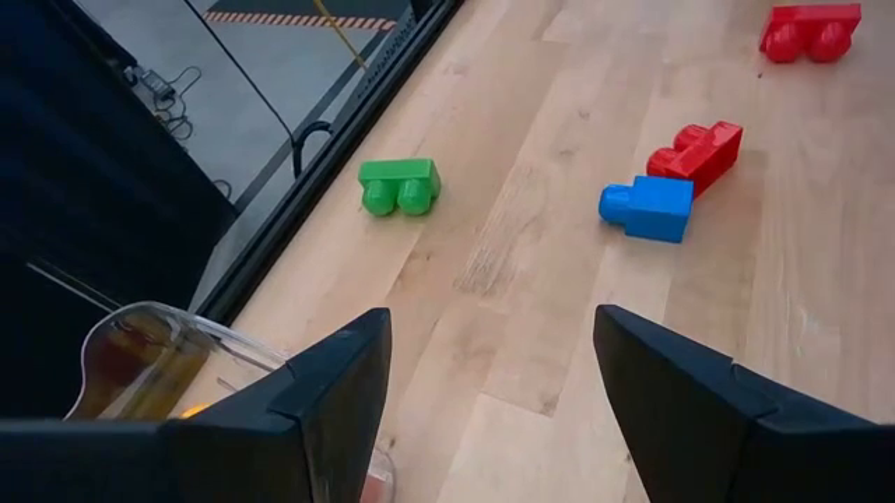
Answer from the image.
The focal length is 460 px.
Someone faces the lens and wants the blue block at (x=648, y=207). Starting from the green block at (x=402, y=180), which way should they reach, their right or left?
left
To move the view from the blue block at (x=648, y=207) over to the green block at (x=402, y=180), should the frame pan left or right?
left
